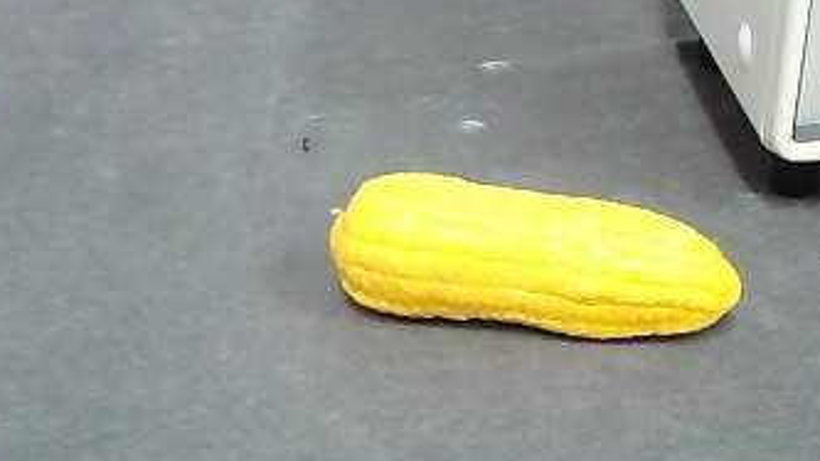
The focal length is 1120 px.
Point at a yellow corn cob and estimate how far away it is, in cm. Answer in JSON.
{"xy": [424, 245], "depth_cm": 35.5}
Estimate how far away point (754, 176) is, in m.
0.461
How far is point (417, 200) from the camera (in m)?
0.360
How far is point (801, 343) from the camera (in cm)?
36.0
